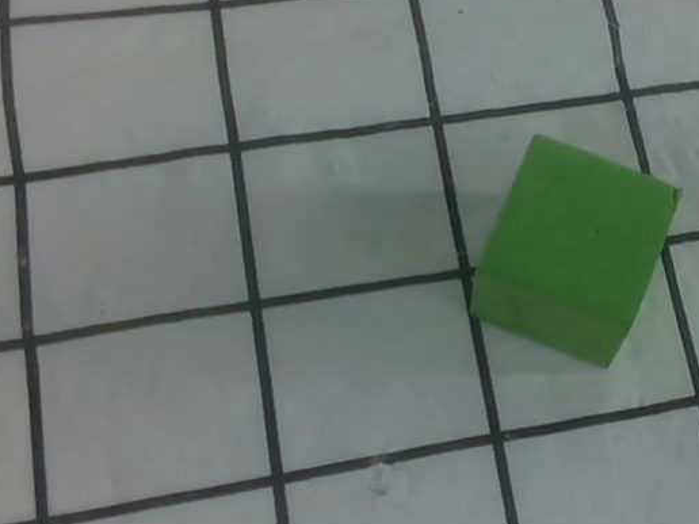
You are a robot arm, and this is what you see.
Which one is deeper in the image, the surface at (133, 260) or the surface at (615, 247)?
surface at (133, 260)
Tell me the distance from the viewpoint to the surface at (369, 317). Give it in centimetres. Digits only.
28.4
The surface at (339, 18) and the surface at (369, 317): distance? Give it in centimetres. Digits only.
7.9
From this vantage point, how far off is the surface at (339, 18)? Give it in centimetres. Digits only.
31.2
